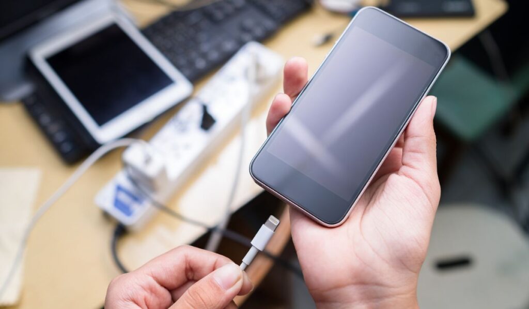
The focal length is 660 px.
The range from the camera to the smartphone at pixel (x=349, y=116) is 0.409 meters.
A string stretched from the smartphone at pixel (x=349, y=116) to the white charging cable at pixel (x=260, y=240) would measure 0.096 meters.
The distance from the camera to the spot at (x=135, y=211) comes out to 0.437 meters.
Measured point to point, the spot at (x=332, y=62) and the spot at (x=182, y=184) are 0.135 meters apart.
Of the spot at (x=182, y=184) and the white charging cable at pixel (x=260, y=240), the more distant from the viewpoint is the spot at (x=182, y=184).
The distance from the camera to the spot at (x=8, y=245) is 0.436 meters.
